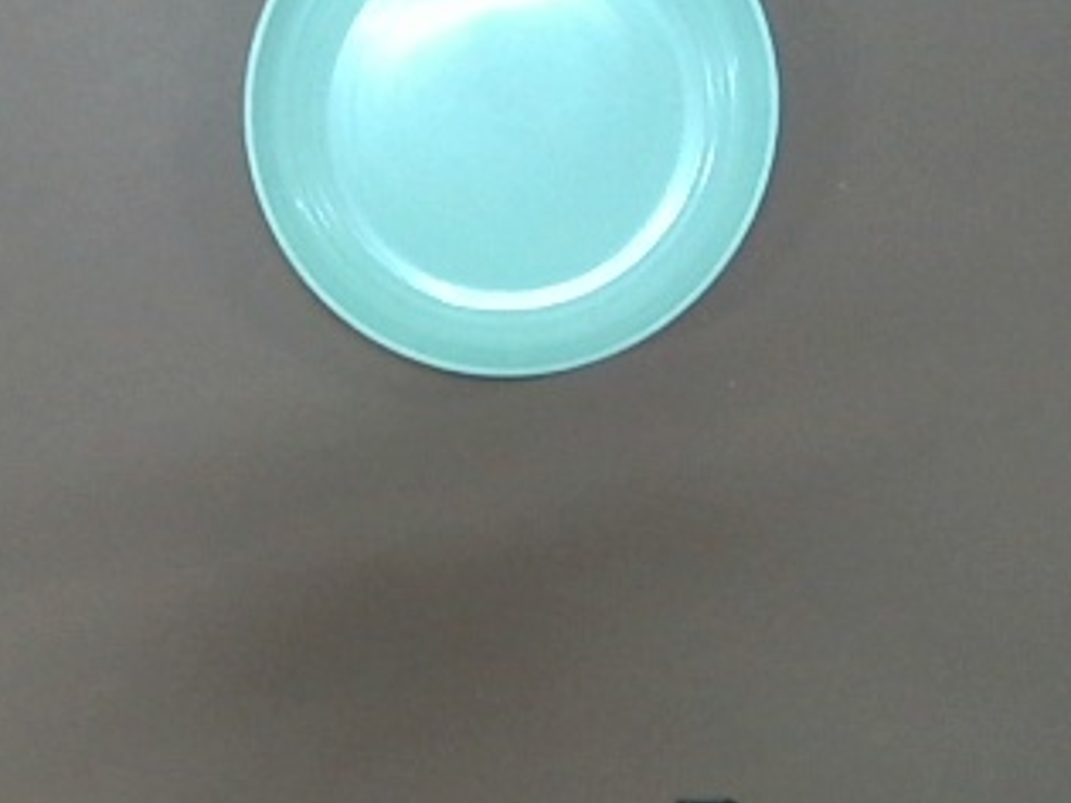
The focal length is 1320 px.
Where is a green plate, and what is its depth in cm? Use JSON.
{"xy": [511, 107], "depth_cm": 50.5}
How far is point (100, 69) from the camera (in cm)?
51.4
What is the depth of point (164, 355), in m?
0.529
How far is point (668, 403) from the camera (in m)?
0.526
